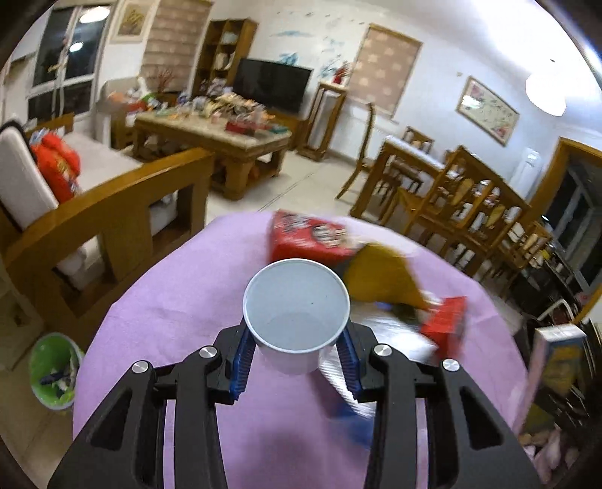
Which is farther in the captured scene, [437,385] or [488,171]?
[488,171]

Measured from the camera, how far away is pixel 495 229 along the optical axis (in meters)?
1.336

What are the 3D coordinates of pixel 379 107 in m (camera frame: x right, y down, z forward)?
(1.205, -2.104, 2.729)

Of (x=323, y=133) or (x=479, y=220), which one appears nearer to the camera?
(x=479, y=220)

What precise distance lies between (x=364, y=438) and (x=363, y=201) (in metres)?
2.000

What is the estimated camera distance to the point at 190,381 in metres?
0.060

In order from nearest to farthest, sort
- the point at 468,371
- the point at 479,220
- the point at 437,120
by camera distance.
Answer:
the point at 468,371 → the point at 479,220 → the point at 437,120

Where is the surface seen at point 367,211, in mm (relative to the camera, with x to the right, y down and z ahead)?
(710, -412, 2207)

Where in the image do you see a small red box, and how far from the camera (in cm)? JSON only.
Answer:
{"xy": [445, 323], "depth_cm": 17.6}

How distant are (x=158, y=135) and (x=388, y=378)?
218.5cm

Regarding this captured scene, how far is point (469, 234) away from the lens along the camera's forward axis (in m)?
1.448

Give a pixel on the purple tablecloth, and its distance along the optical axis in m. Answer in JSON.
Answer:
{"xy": [181, 301], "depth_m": 0.168}

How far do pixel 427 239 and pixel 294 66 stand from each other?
2.828m

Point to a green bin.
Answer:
[55, 369]

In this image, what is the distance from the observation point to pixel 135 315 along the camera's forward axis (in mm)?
142

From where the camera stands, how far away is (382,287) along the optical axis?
0.184 m

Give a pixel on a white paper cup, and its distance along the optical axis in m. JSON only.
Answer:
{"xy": [296, 312], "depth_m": 0.106}

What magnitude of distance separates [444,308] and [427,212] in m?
1.404

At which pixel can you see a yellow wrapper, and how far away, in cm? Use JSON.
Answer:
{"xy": [380, 278], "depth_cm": 17.7}

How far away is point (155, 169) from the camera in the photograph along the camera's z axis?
2.005 feet

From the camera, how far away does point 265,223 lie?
28.2 centimetres

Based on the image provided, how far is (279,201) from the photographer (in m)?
1.841

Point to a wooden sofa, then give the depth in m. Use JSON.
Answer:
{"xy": [112, 211], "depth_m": 0.485}
